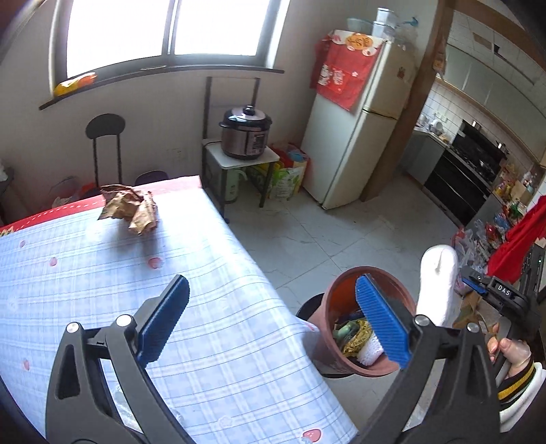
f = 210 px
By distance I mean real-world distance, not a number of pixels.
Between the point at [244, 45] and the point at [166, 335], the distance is 165.3 centimetres.
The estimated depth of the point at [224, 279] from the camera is 32.8 centimetres.
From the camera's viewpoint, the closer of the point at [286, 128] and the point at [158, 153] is the point at [158, 153].
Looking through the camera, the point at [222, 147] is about 117.7 centimetres away.
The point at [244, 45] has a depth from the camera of 110.7 centimetres.
